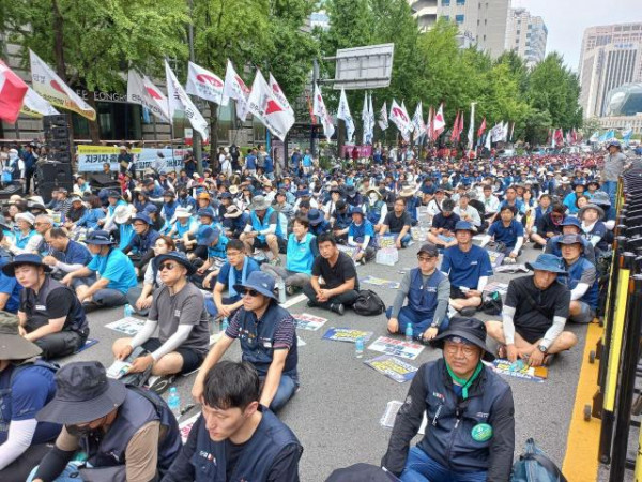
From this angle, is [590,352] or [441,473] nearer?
[441,473]

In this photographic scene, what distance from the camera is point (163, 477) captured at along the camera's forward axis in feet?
9.32

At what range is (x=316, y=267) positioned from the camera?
23.8 ft

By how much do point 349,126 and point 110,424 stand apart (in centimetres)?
2296

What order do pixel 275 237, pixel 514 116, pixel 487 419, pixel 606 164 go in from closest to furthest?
1. pixel 487 419
2. pixel 275 237
3. pixel 606 164
4. pixel 514 116

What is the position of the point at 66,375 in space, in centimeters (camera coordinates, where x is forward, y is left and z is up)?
(264, 139, -74)

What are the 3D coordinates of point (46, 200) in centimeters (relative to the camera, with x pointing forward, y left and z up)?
(1452, 827, 121)

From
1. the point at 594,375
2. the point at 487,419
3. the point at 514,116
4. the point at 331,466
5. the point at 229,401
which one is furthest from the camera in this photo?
the point at 514,116

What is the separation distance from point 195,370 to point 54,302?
1662 mm

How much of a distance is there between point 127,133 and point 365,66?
15.8 metres

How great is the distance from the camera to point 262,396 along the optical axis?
3932 mm

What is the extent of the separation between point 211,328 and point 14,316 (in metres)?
3.33

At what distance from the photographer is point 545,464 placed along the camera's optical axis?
110 inches

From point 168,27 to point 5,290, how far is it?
14.2 meters

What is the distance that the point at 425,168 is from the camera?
29281 millimetres

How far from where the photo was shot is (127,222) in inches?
381

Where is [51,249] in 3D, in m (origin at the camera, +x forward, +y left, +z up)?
(8.05, 4.50, -0.13)

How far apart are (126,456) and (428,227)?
12.8 m

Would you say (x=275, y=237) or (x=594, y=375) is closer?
(x=594, y=375)

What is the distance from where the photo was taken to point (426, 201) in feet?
57.8

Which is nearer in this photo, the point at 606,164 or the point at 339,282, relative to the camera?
the point at 339,282

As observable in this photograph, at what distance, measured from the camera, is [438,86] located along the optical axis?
35594 millimetres

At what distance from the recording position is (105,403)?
2625 millimetres
